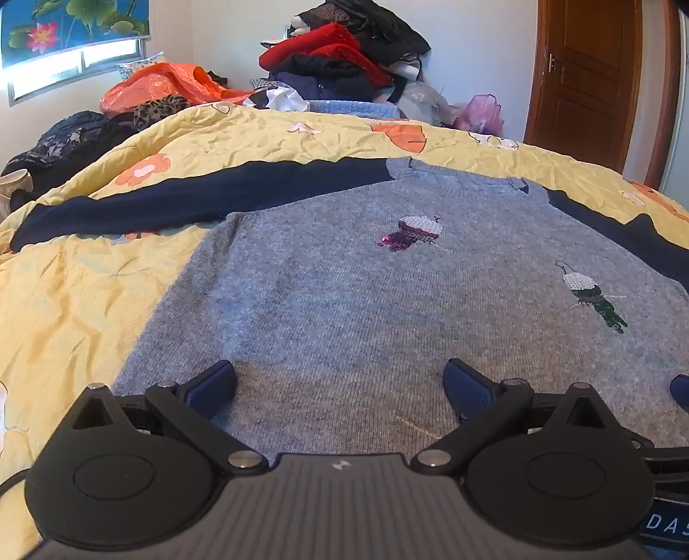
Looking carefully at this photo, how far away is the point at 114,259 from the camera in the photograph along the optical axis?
0.215 meters

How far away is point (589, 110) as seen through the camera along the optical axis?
149.9cm

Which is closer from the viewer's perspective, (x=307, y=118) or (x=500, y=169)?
(x=500, y=169)

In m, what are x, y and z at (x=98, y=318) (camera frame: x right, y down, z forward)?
(-0.156, 0.021, 0.165)

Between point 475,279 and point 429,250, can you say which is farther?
point 429,250

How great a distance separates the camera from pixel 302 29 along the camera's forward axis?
1452 millimetres

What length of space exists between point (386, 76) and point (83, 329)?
1.845 m

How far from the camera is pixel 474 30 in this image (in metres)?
1.498

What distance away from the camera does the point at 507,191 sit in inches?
12.90

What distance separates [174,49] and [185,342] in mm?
2876

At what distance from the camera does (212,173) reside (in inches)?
12.92

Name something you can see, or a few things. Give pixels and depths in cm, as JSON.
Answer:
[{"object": "yellow quilt", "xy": [77, 293], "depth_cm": 18.3}]

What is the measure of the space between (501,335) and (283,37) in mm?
2581

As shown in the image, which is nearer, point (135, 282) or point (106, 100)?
point (135, 282)

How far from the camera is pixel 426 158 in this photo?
1.330 ft

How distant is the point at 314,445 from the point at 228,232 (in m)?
0.166

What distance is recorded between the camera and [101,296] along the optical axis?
0.181m

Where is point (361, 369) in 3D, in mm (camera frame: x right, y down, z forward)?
(10, 39, 146)
